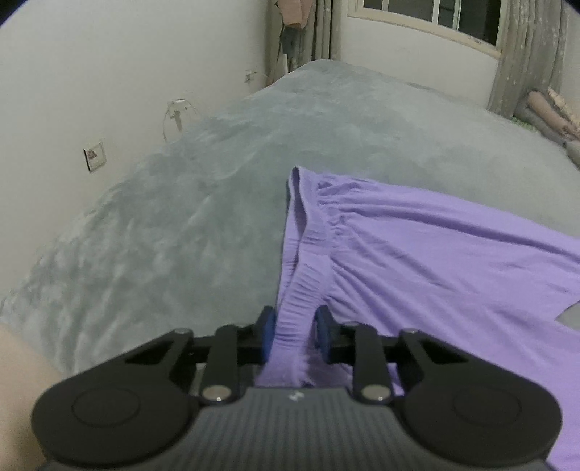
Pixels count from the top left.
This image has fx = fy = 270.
closest to cam between the grey bed blanket near (163,217) and point (375,458)?
point (375,458)
What is the depth value of the white wall near (91,91)?
59.1 centimeters
depth from camera for point (329,63)
104.8 centimeters
Tell me which of point (141,79) and point (292,349) is more distant from the lens.
point (141,79)
